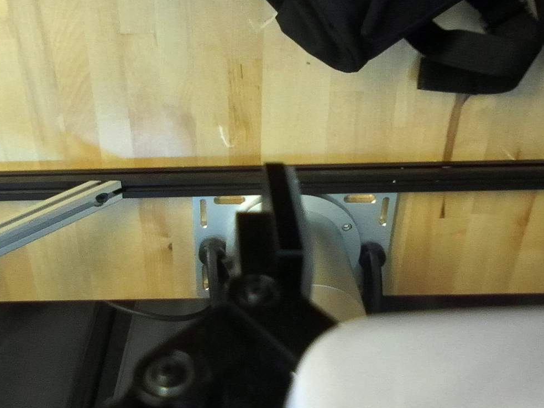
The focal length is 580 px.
Q: Give the depth of point (185,10) relative to the camera. Measure in cm.
A: 43.9 centimetres or so.
Q: Would you say the black rail at (475,179) lies more than 24 centimetres from where the camera is? Answer yes or no.
A: Yes
Q: What's the length of the vector from the black rail at (475,179) to point (120,406)? Measure in cm.
A: 46.8 centimetres or so.
Q: What's the distance between point (318,335) and point (442,168)? Measure in cm.
A: Just about 44.4 centimetres.
Q: How much deeper does point (418,157) sit in the image than point (120,406)? Measure in cm.
A: 42.5 centimetres farther.
